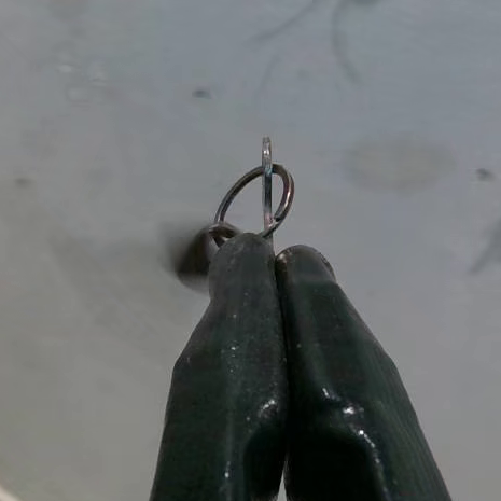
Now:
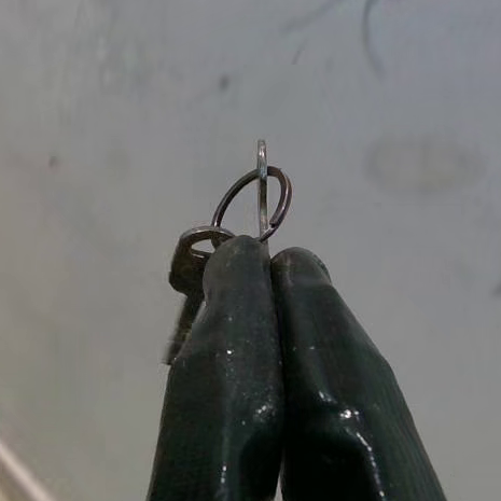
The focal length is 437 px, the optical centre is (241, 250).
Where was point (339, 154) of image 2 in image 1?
[319, 158]
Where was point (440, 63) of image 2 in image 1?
[406, 70]
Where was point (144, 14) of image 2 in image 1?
[112, 30]
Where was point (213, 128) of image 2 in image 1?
[193, 139]
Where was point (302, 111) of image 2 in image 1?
[280, 119]
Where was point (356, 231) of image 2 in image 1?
[339, 228]
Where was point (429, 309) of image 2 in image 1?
[412, 294]
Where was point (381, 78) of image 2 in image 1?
[354, 85]
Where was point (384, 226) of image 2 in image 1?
[365, 222]
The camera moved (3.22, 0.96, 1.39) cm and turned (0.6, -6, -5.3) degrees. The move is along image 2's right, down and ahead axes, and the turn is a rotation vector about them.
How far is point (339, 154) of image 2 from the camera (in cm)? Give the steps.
In image 1: (319, 158)
Lens distortion: small
Without the rotation = (319, 158) rotated by (-0.6, 6, 5.3) degrees = (375, 170)
Shift in x = 375 − 339 = 36 px
Pixels from centre = 375 − 241 = 134 px
Depth = (focal length × move right − pixels from centre × move ahead) ÷ shift = (437 × 3.22 − 134 × 1.39) ÷ 36 = (1407.14 − 186.26) ÷ 36 = 1220.88 ÷ 36 = 33.9 cm
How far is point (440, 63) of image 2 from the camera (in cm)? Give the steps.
In image 1: (406, 70)
Lens distortion: small
Without the rotation = (406, 70) rotated by (-0.6, 6, 5.3) degrees = (477, 86)
Shift in x = 477 − 440 = 37 px
Pixels from centre = 477 − 241 = 236 px
Depth = (focal length × move right − pixels from centre × move ahead) ÷ shift = (437 × 3.22 − 236 × 1.39) ÷ 37 = (1407.14 − 328.04) ÷ 37 = 1079.1 ÷ 37 = 29.2 cm
